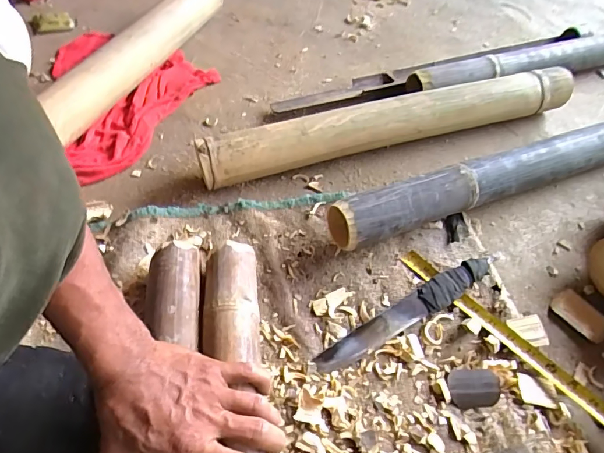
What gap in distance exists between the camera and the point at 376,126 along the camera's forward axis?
2.016 ft

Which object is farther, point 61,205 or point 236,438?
point 236,438

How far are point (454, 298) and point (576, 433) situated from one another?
0.604 ft

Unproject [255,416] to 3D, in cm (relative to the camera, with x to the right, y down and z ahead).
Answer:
(-4.1, 16.8, 38.4)

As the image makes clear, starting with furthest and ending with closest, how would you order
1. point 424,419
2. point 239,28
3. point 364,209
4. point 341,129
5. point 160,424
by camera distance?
point 239,28 > point 341,129 > point 364,209 > point 424,419 > point 160,424

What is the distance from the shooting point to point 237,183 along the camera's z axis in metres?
0.608

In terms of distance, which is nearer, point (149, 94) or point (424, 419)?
point (424, 419)

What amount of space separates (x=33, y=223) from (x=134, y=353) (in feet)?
0.744

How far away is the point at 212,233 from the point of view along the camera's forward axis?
0.574 meters

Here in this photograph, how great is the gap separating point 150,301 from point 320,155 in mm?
301

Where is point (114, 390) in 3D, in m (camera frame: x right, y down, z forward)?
(-0.151, 0.133, 0.350)

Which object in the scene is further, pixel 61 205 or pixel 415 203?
pixel 415 203

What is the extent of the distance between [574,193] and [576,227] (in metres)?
0.065

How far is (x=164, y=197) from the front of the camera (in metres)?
0.601

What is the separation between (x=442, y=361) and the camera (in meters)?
0.497

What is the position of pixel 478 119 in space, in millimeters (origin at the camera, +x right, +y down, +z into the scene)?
(275, -167, 676)

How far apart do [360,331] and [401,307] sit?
0.058 m

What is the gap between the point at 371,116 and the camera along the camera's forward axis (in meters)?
0.617

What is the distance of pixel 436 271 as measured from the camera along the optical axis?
0.561 m

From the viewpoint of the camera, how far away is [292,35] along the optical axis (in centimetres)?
82.5

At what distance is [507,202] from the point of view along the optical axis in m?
0.635

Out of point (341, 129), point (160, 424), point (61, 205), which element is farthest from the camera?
point (341, 129)

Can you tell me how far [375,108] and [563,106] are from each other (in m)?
0.369
